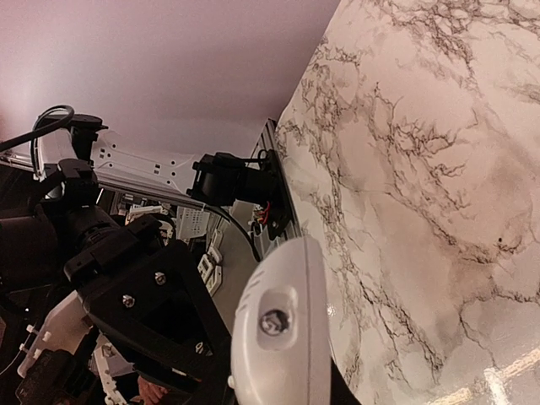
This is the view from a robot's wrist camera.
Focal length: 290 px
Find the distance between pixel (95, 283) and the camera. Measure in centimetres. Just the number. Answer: 13.0
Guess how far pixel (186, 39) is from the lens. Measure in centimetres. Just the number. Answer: 52.0
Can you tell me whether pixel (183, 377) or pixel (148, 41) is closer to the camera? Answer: pixel (183, 377)
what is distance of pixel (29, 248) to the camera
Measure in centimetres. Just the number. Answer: 15.4
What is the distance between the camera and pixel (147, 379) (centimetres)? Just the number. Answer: 15.2
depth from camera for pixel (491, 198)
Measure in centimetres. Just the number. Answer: 16.1
